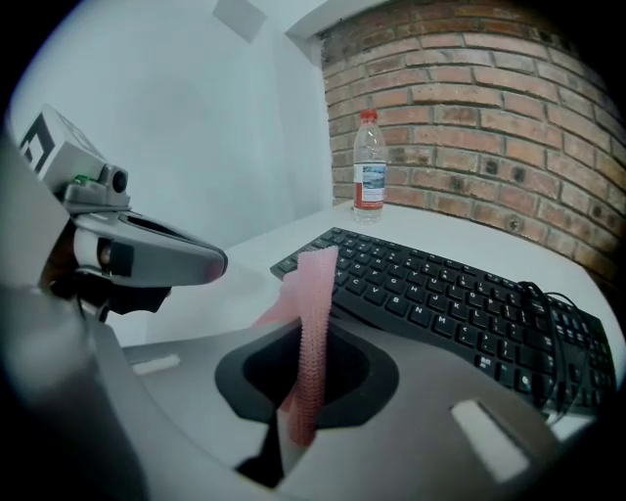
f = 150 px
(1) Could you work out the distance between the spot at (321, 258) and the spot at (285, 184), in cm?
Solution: about 43.2cm
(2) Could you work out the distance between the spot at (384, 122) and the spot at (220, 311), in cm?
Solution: about 57.3cm
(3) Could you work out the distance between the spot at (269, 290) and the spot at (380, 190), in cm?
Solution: about 26.3cm
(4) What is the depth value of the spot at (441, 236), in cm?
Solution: about 23.2cm
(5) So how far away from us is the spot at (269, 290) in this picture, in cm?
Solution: about 16.7cm
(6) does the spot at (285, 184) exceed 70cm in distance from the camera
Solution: no
